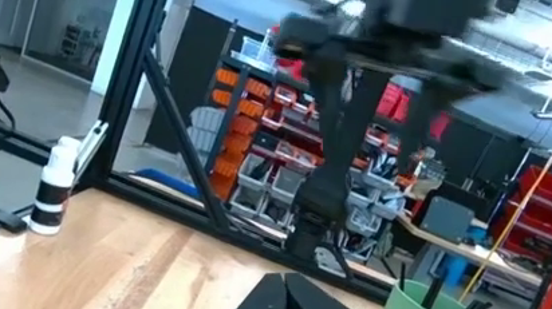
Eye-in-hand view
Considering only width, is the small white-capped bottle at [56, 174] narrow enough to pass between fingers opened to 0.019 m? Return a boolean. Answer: False
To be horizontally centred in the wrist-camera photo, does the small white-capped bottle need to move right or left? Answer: right
